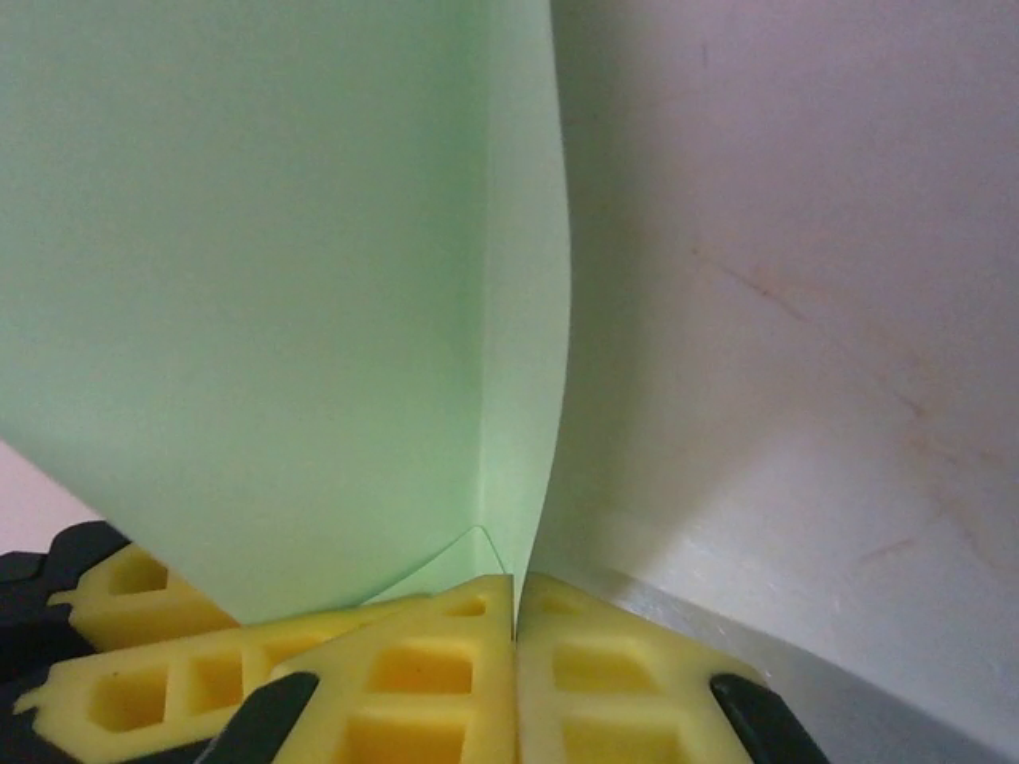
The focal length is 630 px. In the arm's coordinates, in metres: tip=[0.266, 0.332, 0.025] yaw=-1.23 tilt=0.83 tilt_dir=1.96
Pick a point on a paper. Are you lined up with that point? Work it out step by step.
Paper: pixel (284, 255)
Spot straight below the gripper: (572, 564)
Offset right in the picture ≈ -0.027 m
Offset up in the picture ≈ 0.051 m
Picture right, in the arm's axes = (cos(yaw), sin(yaw)) = (cos(-1.23), sin(-1.23)) = (0.334, -0.942)
Picture up, in the arm's axes = (-sin(yaw), cos(yaw)) = (0.942, 0.334)
Move = offset right * picture right + offset up * picture up = -0.027 * (0.334, -0.942) + 0.051 * (0.942, 0.334) = (0.039, 0.042) m
Target = tip + move = (0.266, 0.332) + (0.039, 0.042) = (0.305, 0.374) m
Distance to move = sqrt(0.039^2 + 0.042^2) = 0.057 m
Lined up (within 0.02 m)? 0.057 >= 0.02, so no
